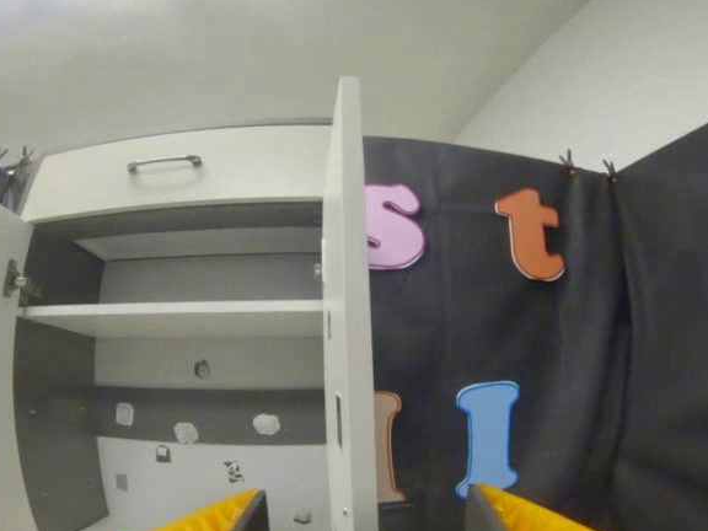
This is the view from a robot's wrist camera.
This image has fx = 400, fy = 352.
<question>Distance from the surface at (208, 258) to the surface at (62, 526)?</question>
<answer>Around 0.675 metres, point to point.</answer>
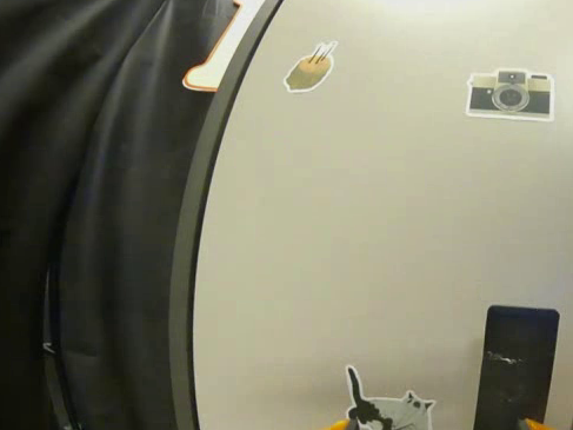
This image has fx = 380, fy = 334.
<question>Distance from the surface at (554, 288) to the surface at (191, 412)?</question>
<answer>Around 0.250 metres, point to point.</answer>
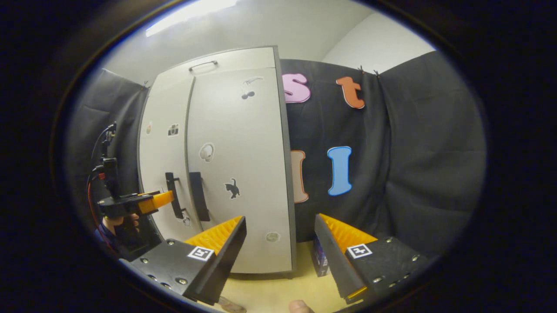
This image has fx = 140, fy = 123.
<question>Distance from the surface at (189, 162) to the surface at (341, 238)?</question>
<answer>Around 0.393 metres, point to point.</answer>
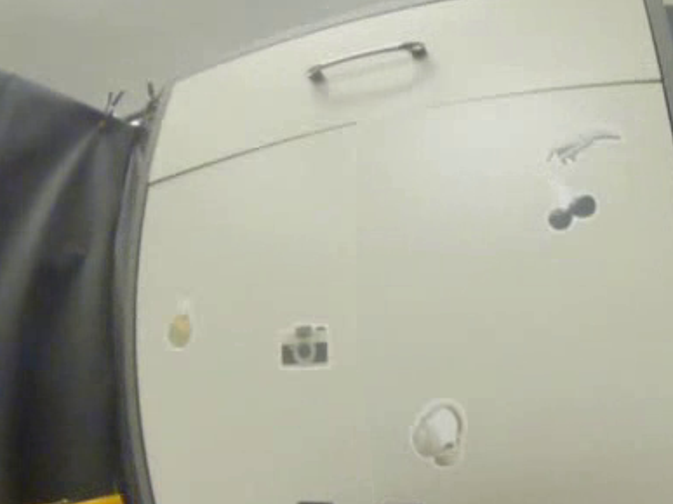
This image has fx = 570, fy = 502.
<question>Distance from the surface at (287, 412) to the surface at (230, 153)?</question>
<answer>Around 0.298 metres, point to point.</answer>
